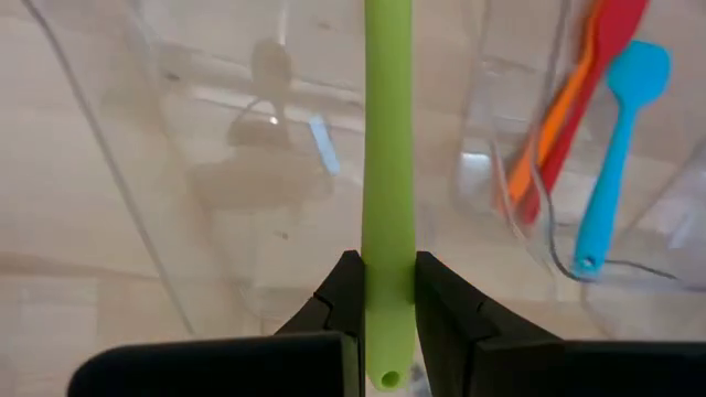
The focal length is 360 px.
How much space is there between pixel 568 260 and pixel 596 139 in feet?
0.35

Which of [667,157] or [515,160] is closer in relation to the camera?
[515,160]

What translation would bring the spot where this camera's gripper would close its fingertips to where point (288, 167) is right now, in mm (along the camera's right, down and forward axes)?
(-55, -42, 126)

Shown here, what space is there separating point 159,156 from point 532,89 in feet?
0.88

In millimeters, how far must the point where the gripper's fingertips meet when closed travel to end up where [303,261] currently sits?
150

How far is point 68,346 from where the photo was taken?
220mm

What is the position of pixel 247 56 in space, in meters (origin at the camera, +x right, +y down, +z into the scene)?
(-0.066, -0.089, 0.218)

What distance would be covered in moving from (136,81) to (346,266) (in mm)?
188

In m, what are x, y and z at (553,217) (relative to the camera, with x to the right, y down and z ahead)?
(0.168, 0.013, 0.302)

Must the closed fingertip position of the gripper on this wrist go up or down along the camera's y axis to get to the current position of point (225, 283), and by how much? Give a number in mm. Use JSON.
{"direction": "down", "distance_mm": 36}

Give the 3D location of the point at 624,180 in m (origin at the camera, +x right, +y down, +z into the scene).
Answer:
(0.242, -0.020, 0.318)

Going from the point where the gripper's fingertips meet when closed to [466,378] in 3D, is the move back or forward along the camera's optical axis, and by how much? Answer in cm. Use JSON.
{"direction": "back", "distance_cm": 4.6}

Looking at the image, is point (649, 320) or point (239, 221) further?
point (649, 320)

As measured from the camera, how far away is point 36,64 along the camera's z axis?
19.1cm

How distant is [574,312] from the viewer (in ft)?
1.08

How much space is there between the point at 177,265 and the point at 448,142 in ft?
0.67

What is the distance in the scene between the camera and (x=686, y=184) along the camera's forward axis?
339mm

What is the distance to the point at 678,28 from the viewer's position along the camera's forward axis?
0.30 meters

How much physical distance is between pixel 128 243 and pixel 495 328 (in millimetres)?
227

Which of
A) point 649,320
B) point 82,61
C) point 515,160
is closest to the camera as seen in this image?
point 82,61

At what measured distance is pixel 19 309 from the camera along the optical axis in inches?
8.23

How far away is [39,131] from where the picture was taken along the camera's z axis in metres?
0.20

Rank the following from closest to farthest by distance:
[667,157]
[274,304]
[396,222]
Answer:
[396,222] → [274,304] → [667,157]

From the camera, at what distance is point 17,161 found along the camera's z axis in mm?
196

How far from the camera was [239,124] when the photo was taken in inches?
8.79

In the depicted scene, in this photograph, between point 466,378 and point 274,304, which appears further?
point 274,304

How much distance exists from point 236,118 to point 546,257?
0.27 meters
